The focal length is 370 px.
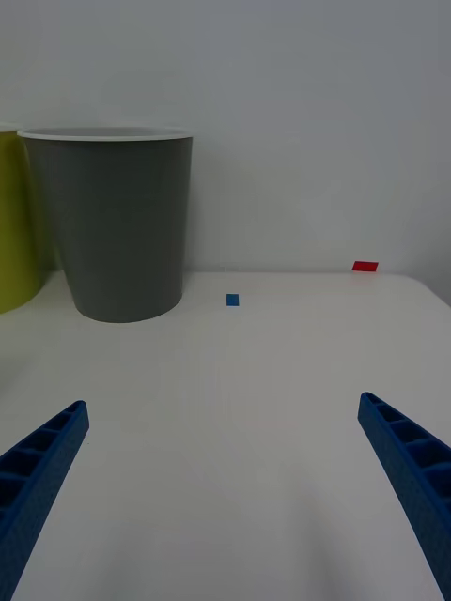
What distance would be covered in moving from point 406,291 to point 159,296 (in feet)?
1.321

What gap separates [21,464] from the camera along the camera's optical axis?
0.111 meters

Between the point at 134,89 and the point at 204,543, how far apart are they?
0.546m

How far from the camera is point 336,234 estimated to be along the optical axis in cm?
63.2

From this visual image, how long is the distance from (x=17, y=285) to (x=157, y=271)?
0.667 feet

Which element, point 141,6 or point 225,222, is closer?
point 141,6

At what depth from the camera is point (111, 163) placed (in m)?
0.377

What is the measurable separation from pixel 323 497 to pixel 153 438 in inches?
5.82

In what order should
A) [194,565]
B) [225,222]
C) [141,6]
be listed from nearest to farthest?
[194,565] < [141,6] < [225,222]

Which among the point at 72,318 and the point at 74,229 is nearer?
the point at 74,229

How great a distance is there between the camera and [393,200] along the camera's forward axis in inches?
23.81

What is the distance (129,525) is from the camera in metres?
0.256

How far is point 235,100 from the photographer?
526 mm

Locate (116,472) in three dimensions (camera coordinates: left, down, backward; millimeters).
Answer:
(84, 136, -293)

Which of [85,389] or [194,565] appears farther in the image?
[85,389]

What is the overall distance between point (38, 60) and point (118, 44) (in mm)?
111

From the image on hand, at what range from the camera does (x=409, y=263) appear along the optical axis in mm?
665

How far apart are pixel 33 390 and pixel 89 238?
175mm

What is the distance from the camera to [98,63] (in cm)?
49.8

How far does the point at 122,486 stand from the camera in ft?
0.926

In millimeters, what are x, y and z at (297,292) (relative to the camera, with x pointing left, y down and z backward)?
(-120, -17, -588)

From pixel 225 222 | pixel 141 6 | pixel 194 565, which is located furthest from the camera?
pixel 225 222

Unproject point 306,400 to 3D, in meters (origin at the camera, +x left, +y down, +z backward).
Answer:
(-0.086, 0.098, -0.373)
